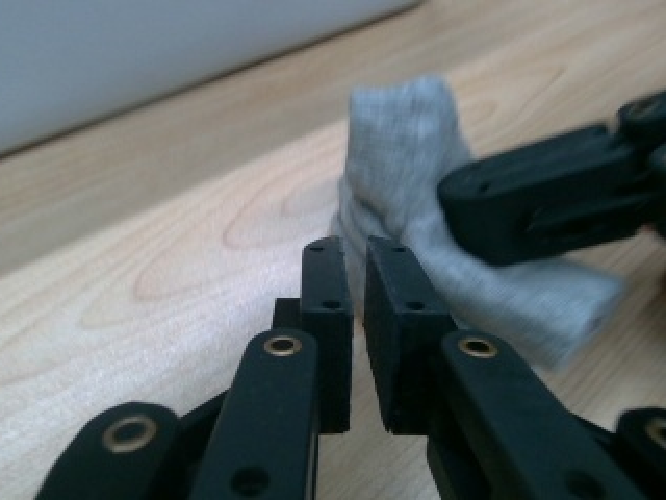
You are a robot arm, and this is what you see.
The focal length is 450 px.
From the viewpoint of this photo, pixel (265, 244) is 5.3 in away.
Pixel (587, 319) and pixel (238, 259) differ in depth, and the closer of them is pixel (587, 319).
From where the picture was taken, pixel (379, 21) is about 8.3 in away.
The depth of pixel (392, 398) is 2.9 in.
